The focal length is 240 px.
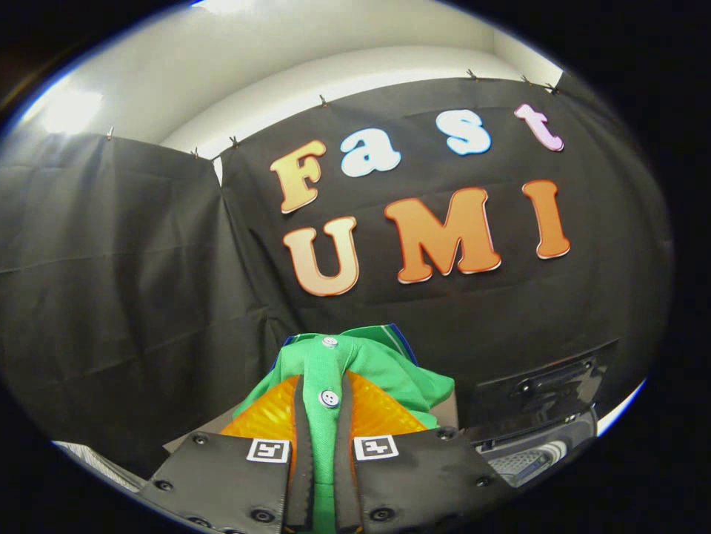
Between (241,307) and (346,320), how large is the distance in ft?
1.651

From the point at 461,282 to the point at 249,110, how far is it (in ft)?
6.597

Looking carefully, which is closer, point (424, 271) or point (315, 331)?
point (424, 271)

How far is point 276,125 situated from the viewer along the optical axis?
120.5 centimetres

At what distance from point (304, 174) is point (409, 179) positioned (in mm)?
516

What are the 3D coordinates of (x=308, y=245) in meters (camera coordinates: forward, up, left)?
(1.073, 0.110, 0.209)

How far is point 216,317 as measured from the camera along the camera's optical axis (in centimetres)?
93.5

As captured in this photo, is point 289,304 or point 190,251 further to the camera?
point 289,304

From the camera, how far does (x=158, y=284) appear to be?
2.439 ft

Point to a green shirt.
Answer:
(361, 363)

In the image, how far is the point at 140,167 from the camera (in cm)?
70.9

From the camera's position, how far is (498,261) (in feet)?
2.539

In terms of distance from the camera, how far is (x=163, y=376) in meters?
0.629

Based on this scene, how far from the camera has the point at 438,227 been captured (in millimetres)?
850

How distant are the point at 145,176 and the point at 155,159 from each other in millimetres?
147

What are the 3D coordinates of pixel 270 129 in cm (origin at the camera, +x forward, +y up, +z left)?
(122.1, 99.7, 48.8)

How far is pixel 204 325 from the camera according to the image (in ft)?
2.874

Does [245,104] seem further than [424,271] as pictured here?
Yes
